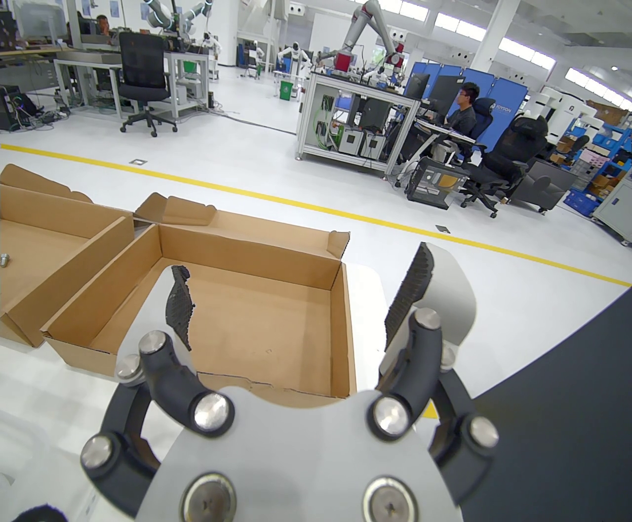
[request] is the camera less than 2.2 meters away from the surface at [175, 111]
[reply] No.
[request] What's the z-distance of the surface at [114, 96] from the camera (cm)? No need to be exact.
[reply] 261 centimeters.
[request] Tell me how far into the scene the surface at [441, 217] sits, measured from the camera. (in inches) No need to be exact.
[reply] 91 inches.
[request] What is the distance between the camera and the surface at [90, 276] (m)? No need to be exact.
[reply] 0.34 meters.
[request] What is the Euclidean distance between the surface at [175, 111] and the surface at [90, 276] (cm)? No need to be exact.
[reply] 337 centimeters.
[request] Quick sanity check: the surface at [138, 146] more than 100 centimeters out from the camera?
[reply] Yes.
